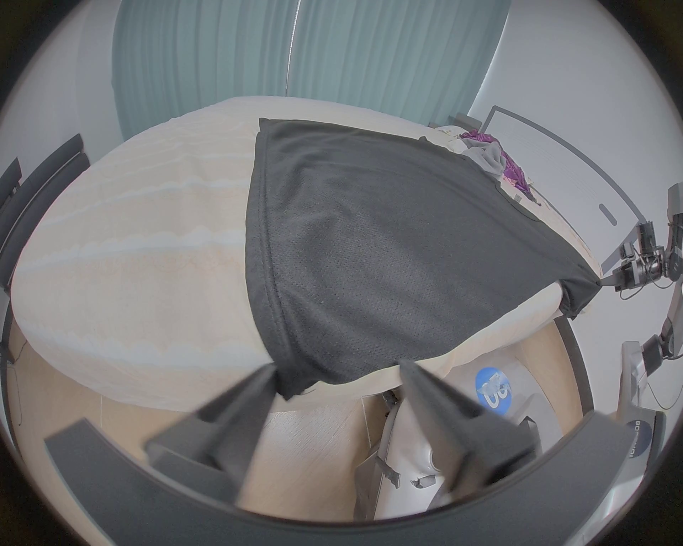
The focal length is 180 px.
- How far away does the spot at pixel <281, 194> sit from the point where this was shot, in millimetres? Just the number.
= 138
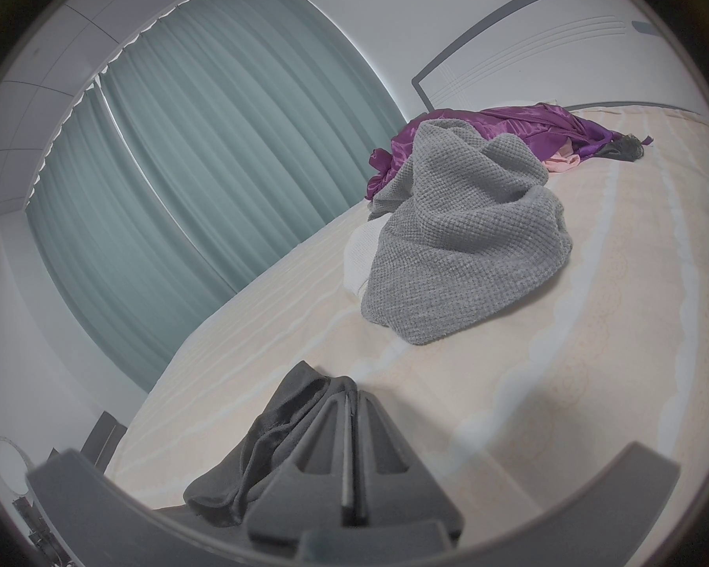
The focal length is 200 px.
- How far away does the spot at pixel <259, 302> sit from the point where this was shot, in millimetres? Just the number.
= 485
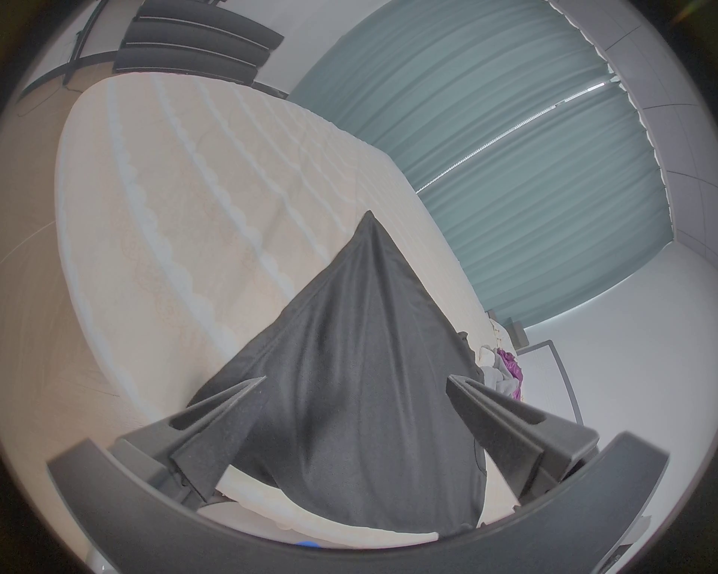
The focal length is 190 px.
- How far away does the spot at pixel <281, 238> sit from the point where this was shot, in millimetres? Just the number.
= 197
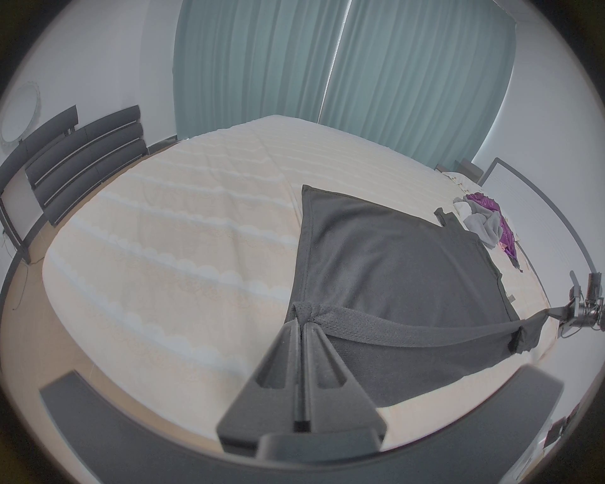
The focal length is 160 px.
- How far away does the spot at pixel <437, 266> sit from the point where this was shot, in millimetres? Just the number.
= 235
